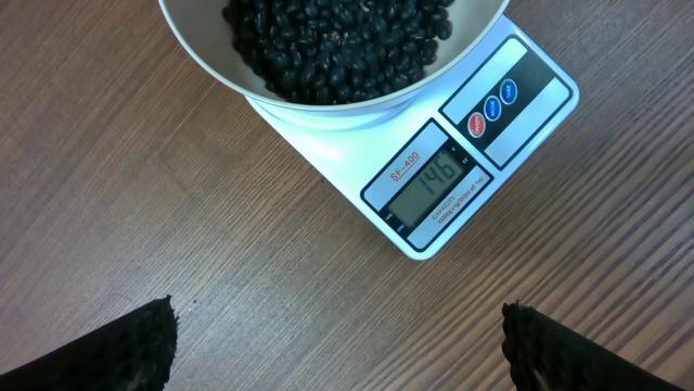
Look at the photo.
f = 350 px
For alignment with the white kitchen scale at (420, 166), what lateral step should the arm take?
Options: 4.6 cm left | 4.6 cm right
4.6 cm right
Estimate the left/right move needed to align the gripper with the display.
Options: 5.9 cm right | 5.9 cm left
5.9 cm right
